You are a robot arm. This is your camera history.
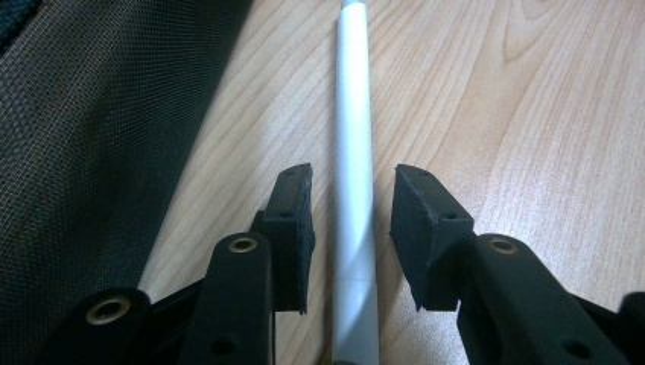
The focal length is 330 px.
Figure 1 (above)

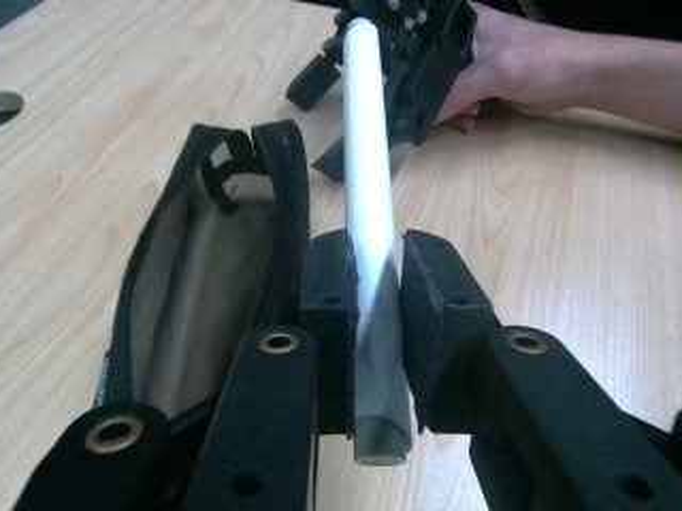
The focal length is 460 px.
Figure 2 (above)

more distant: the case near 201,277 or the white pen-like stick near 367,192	the case
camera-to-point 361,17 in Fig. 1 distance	14.0 centimeters
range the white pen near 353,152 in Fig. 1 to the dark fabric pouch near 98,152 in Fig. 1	7.3 centimeters
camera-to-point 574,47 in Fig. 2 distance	29.2 centimeters
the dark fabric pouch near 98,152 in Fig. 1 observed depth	8.0 centimeters
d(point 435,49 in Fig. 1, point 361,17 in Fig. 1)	3.5 centimeters
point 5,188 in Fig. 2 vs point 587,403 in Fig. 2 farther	point 5,188 in Fig. 2
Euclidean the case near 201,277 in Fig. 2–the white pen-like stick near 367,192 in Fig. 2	16.4 centimeters
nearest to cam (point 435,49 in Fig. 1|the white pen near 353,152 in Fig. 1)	the white pen near 353,152 in Fig. 1
